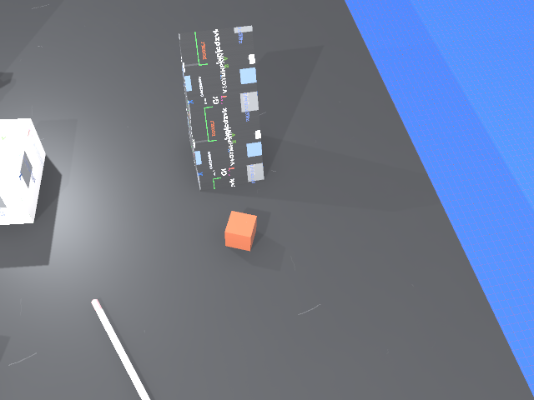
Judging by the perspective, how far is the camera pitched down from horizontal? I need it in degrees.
54
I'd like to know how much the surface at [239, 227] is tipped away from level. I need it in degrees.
0
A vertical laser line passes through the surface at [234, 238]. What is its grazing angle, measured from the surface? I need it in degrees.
0
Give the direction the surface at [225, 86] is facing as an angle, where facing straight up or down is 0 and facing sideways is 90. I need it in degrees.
63
